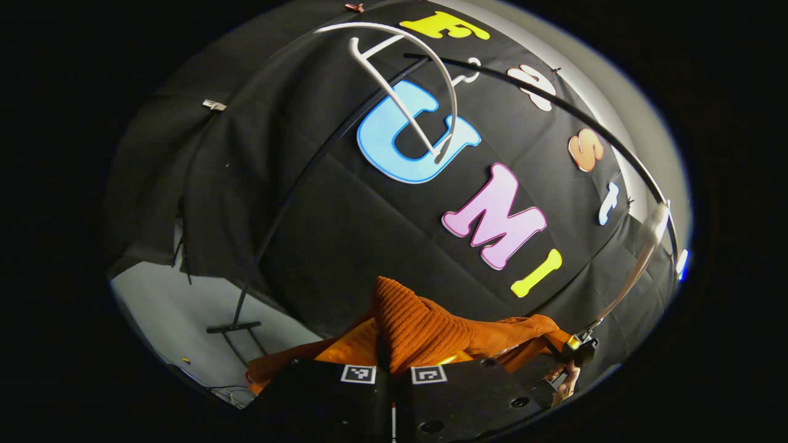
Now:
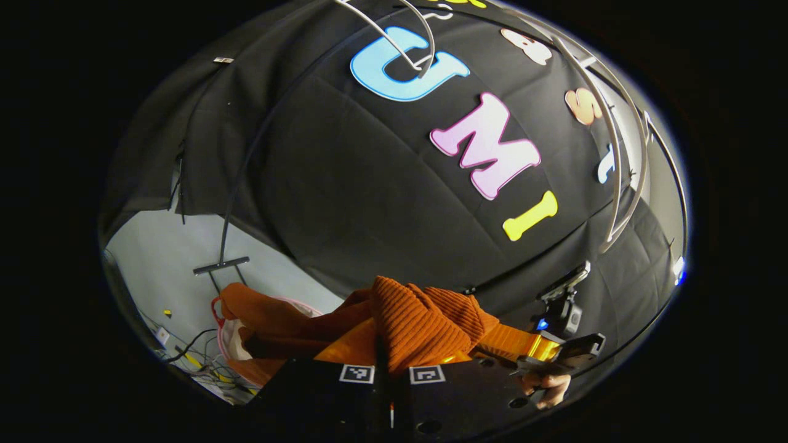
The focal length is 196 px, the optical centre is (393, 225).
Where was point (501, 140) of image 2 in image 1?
[510, 213]
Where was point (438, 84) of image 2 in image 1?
[449, 160]
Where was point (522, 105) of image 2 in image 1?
[530, 168]
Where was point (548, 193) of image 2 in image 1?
[552, 251]
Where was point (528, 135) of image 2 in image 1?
[535, 200]
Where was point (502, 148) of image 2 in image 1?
[510, 221]
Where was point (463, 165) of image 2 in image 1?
[473, 244]
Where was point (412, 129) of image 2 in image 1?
[423, 213]
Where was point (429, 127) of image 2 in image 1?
[441, 210]
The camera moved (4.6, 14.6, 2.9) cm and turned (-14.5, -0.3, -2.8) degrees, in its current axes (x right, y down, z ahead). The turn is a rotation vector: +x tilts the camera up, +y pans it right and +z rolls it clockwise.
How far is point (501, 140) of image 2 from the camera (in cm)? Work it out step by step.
In image 1: (510, 213)
Lens distortion: too large to triangulate
Estimated depth ≈ 53.0 cm
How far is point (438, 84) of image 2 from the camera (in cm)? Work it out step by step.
In image 1: (449, 160)
Lens distortion: too large to triangulate
Estimated depth ≈ 43.1 cm
